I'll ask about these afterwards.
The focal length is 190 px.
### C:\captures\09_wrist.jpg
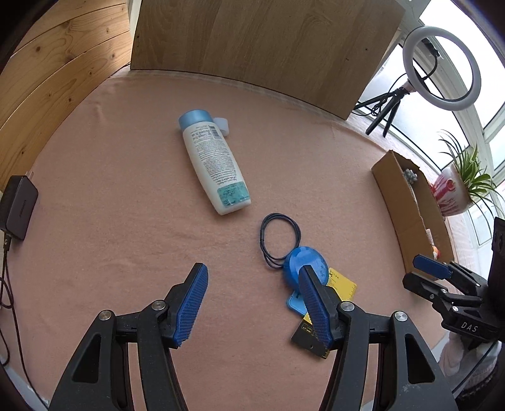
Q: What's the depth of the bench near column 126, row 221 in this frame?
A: Approx. 15.5 centimetres.
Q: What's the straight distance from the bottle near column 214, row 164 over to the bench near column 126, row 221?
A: Approx. 10.4 centimetres.
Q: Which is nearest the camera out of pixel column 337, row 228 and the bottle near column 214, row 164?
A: The bottle near column 214, row 164.
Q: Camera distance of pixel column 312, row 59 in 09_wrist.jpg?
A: Approx. 30.3 centimetres.
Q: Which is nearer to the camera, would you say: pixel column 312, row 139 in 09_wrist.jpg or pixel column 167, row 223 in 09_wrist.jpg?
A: Pixel column 167, row 223 in 09_wrist.jpg.
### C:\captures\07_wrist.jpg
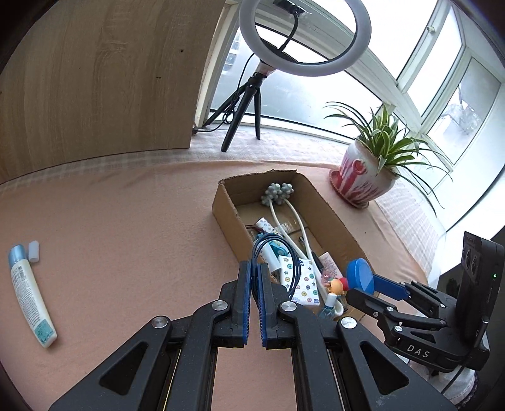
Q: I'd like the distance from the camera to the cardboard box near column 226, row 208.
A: Approx. 25.2 centimetres.
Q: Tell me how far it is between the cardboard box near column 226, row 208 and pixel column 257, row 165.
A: Approx. 19.9 centimetres.
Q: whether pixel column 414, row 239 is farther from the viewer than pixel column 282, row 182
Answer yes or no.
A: Yes.
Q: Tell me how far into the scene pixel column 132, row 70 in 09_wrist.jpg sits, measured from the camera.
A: Approx. 27.4 centimetres.
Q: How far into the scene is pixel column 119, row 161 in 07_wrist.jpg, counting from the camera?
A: Approx. 29.4 centimetres.
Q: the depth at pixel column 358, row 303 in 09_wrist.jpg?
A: Approx. 19.3 centimetres.
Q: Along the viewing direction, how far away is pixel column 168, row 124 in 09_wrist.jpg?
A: Approx. 22.6 centimetres.
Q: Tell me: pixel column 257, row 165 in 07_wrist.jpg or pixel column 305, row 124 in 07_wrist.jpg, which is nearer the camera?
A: Pixel column 257, row 165 in 07_wrist.jpg.
